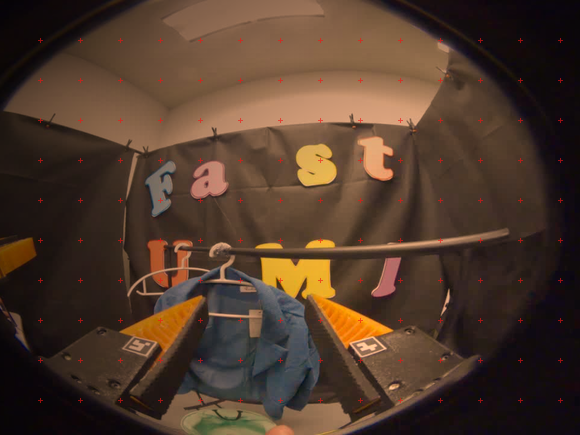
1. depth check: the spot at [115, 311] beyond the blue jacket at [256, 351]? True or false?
True.
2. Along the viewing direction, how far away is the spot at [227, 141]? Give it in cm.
Roughly 97.4 cm from the viewpoint.
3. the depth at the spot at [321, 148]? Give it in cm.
About 97.1 cm.
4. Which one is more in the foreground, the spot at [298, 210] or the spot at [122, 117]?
The spot at [298, 210] is the nearer one.
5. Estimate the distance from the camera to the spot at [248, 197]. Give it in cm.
I'd say 90.3 cm.
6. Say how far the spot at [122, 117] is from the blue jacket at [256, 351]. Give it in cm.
It's about 228.2 cm.
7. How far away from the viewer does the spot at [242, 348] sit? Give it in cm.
Estimated at 34.7 cm.
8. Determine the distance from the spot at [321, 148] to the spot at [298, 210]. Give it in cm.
Straight line: 41.3 cm.
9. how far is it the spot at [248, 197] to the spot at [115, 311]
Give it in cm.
I'd say 97.4 cm.
